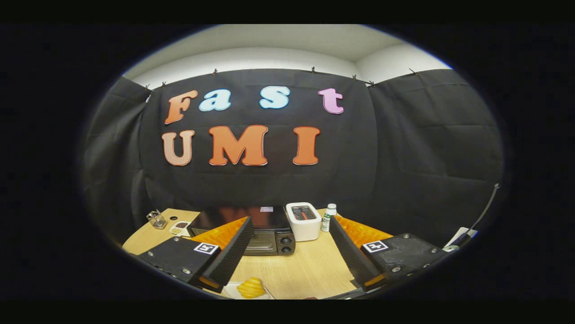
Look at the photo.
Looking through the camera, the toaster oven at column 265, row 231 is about 19 inches away.
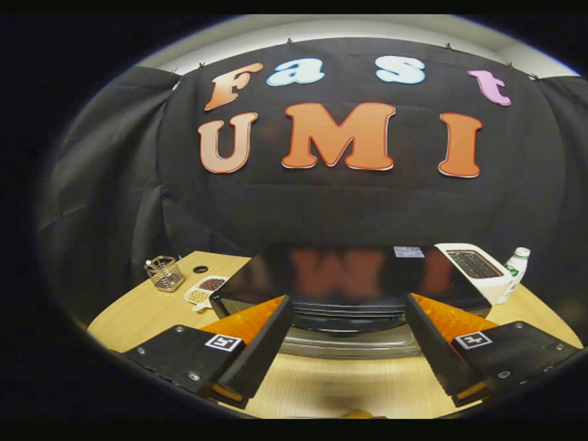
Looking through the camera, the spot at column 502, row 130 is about 19 inches away.
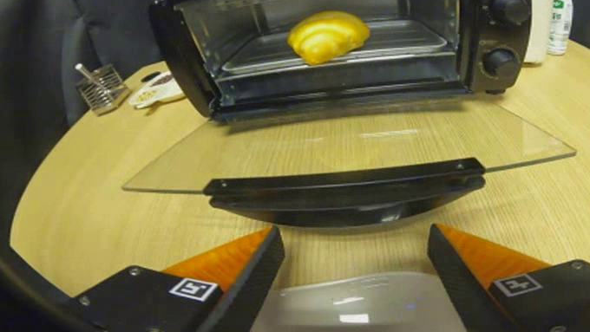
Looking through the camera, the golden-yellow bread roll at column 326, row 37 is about 10 inches away.
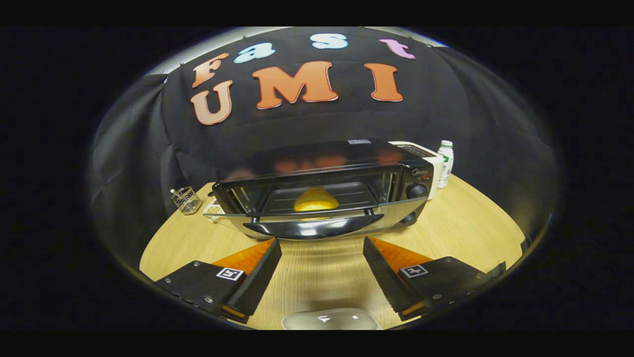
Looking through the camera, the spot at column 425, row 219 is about 14 inches away.
